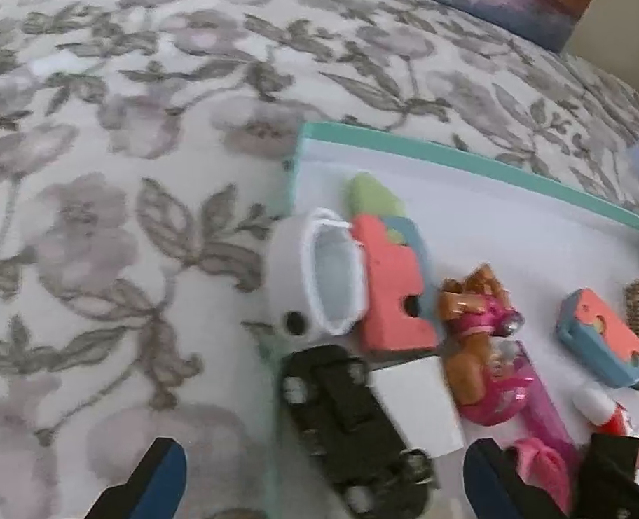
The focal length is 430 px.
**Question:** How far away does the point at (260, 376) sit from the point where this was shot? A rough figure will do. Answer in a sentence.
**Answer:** The z-distance from the camera to the point at (260, 376) is 7 inches.

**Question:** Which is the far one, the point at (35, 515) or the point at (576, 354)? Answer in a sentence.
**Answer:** Of the point at (35, 515) and the point at (576, 354), the more distant from the viewpoint is the point at (576, 354).

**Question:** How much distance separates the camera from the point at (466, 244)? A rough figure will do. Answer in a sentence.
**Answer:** From the lens, the point at (466, 244) is about 9 inches away.

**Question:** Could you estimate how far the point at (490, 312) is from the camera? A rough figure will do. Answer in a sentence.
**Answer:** In camera coordinates, the point at (490, 312) has a depth of 8 inches.

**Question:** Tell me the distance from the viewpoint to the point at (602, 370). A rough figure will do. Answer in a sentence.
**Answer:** In this image, the depth of the point at (602, 370) is roughly 8 inches.

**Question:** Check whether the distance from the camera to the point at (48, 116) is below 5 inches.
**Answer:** No.

